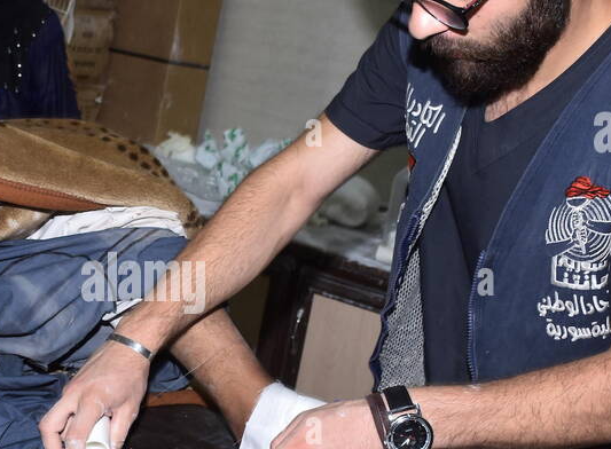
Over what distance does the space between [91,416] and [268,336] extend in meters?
1.48

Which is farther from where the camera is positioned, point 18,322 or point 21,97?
point 21,97

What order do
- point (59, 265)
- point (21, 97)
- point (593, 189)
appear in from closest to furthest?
point (593, 189) < point (59, 265) < point (21, 97)

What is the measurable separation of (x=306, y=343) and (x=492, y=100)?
1.36 m

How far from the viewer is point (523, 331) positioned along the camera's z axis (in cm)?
155

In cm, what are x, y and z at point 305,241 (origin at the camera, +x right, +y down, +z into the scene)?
(0, 5, 286)

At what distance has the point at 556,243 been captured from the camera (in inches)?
59.3

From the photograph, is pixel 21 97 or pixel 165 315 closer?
pixel 165 315

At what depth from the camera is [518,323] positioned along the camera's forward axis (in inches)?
61.0

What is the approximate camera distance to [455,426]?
1384mm

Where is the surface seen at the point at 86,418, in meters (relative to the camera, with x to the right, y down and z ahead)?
(-0.31, 0.27, 1.46)

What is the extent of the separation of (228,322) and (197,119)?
6.21 ft

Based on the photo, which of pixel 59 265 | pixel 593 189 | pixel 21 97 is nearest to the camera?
pixel 593 189

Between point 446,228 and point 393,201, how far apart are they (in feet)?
4.02

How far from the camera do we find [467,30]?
1483 millimetres

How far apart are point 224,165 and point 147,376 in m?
1.55

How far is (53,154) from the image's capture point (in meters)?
1.87

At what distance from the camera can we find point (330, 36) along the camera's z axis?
11.3ft

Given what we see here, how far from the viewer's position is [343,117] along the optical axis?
6.09 ft

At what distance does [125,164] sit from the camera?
6.61ft

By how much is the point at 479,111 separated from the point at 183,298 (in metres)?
0.52

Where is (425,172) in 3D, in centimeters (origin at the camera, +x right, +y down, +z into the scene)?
(18, -8, 170)

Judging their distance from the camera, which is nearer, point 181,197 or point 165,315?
point 165,315
